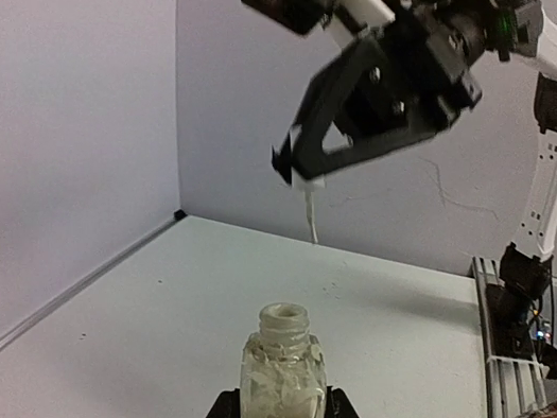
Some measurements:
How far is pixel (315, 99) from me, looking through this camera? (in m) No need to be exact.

Pixel (315, 99) sits 0.19 m from the camera.

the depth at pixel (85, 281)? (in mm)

The distance between the lens and pixel (85, 281) is 645 mm.

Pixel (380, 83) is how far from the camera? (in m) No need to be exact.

Pixel (380, 83) sits 0.17 m from the camera.

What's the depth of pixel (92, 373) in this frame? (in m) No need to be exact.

Pixel (92, 373) sits 0.43 m from the camera.

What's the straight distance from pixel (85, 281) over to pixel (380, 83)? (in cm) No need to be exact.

Pixel (380, 83) lies at a distance from pixel (85, 281) of about 68 cm.

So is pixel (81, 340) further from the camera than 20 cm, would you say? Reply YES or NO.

YES

